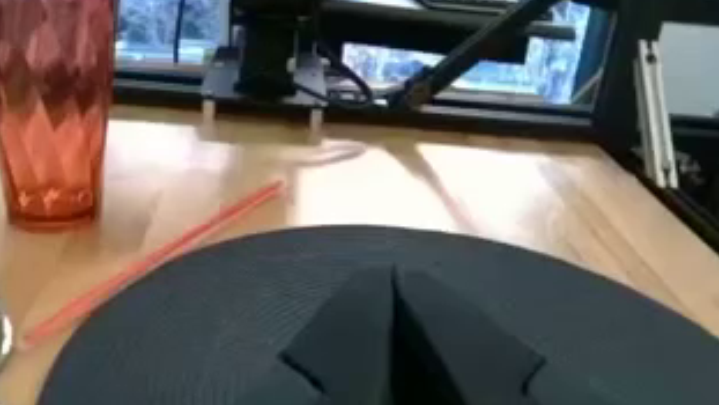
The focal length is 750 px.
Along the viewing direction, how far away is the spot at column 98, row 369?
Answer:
361 mm
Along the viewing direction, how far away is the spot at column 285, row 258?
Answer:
487 mm
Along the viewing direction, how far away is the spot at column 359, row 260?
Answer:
497 mm
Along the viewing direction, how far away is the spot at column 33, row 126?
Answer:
461 mm
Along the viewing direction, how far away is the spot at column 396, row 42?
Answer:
1006 mm
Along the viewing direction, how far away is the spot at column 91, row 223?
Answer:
498 mm
